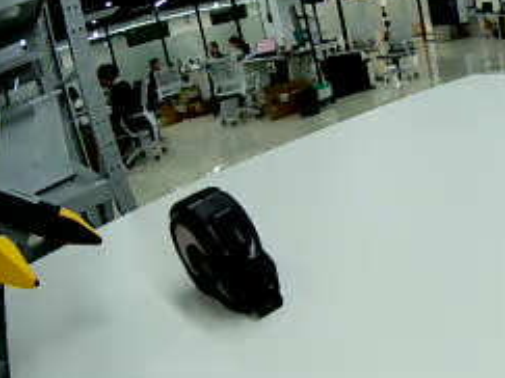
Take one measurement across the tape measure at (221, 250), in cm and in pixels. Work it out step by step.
Physical size ≈ 9.7 cm
Opposite edges: (193, 196), (255, 314)
Size in pixels = √((255 − 193)² + (314 − 196)²) = 133 px
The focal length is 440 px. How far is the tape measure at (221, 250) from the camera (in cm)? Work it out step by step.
Depth = focal length × physical size ÷ size in pixels = 440 × 9.7 ÷ 133 = 32.1 cm
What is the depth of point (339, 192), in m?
0.50
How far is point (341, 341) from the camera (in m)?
0.27
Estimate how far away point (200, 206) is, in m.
0.31
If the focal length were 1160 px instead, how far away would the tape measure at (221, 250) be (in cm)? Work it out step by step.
Depth = focal length × physical size ÷ size in pixels = 1160 × 9.7 ÷ 133 = 84.6 cm
